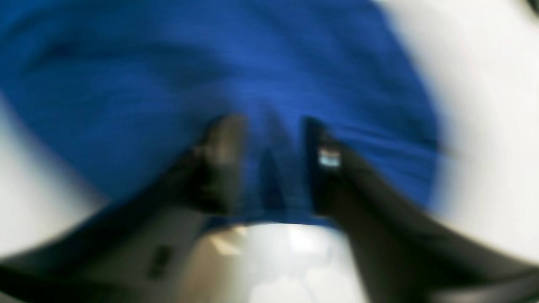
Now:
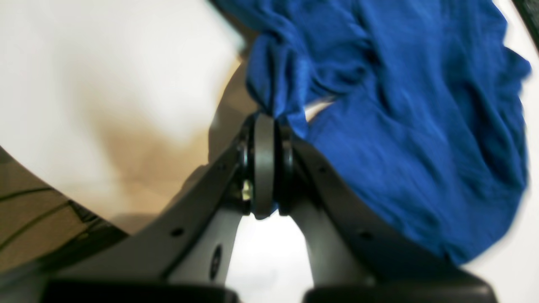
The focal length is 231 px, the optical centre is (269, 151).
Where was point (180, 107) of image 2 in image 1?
out of view
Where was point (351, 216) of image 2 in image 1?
on the gripper
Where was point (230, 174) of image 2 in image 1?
on the gripper
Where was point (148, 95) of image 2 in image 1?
out of view
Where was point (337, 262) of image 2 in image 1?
on the gripper
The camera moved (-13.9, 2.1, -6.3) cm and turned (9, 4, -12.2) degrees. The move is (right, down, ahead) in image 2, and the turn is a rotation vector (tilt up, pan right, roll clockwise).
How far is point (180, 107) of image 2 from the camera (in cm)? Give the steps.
Match in image 1: out of view, so can't triangulate
Depth ≈ 19.3 cm
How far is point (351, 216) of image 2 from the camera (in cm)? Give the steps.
Match in image 1: it moves with the camera, so can't triangulate
Depth ≈ 6.2 cm
